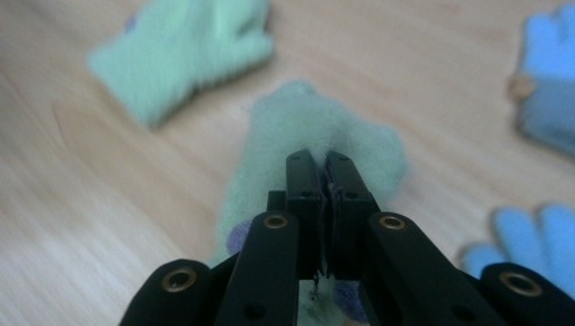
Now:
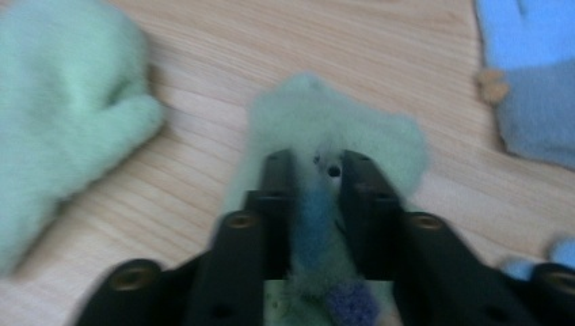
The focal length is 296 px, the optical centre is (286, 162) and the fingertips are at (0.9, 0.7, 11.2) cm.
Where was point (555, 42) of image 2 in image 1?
out of view
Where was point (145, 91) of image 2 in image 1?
[263, 30]
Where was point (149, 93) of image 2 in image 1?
[265, 32]
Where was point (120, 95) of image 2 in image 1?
[247, 28]
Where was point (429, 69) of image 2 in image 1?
[473, 65]
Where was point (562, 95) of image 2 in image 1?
out of view
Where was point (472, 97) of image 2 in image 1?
[503, 92]
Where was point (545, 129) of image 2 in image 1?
[555, 117]
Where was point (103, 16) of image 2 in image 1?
out of view
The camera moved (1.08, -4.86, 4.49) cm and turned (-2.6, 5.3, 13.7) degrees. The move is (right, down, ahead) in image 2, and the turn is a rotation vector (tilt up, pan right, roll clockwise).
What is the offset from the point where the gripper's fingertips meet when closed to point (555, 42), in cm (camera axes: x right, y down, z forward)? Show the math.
In image 1: out of view, so can't triangulate
Estimated depth ≈ 14.6 cm
Right of the camera = (x - centre x) × depth / focal length = (555 - 286) × 14.6 / 296 = 13.3 cm
Down from the camera = (y - centre y) × depth / focal length = (42 - 162) × 14.6 / 296 = -5.9 cm
From the fingertips = (right, down, depth) - fingertips = (13.3, -5.9, 14.6) - (0.9, 0.7, 11.2) = (12.4, -6.6, 3.4) cm
Is that point where the fingertips would close? no
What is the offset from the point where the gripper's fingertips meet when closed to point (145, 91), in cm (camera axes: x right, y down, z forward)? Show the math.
In image 1: (263, 30)
Lens distortion: small
With the camera's turn undone = (263, 30) rotated by (2.6, -5.3, -13.7) degrees = (201, 24)
Disparity in y = 24 - 91 = -67 px
Pixels from centre = 24 - 162 = -138 px
Depth = (focal length × move down - pixels from centre × move ahead) / disparity = (296 × (-4.86) - (-138) × 4.49) / (-67) = (-1438.56 - (-619.62)) / (-67) = -818.94 / (-67) = 12.2 cm
Right of the camera = (x - centre x) × depth / focal length = (145 - 286) × 12.2 / 296 = -5.8 cm
Down from the camera = (y - centre y) × depth / focal length = (91 - 162) × 12.2 / 296 = -2.9 cm
From the fingertips = (right, down, depth) - fingertips = (-5.8, -2.9, 12.2) - (0.9, 0.7, 11.2) = (-6.7, -3.6, 1.0) cm
Is that point where the fingertips would close? no
